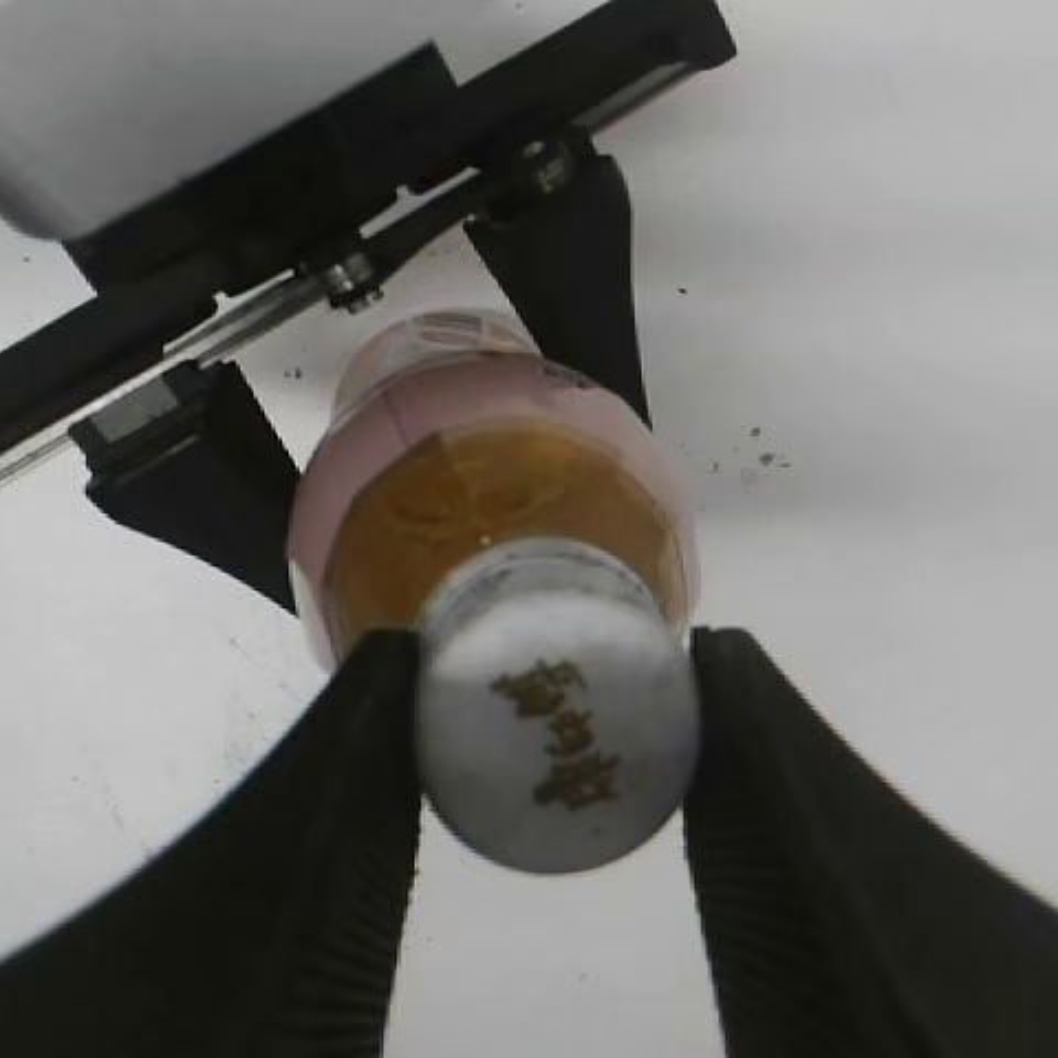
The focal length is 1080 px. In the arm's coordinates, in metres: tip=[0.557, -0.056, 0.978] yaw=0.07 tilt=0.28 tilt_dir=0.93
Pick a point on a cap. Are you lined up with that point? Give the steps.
Cap: at (558, 730)
Spot straight below the gripper: (559, 715)
Error right in the image ≈ -0.004 m
Error up in the image ≈ 0.008 m
Image right, in the arm's axes = (cos(yaw), sin(yaw)) = (cos(0.07), sin(0.07)) = (0.998, 0.070)
Image up, in the arm's axes = (-sin(yaw), cos(yaw)) = (-0.070, 0.998)
Move = error right × image right + error up × image up = -0.004 × (0.998, 0.070) + 0.008 × (-0.070, 0.998) = (-0.005, 0.008) m
Goal = tip + move = (0.557, -0.056) + (-0.005, 0.008) = (0.552, -0.048) m
Distance to move = √((-0.005)² + 0.008²) = 0.009 m
Lined up (within 0.02 m)? 0.009 < 0.02, so yes
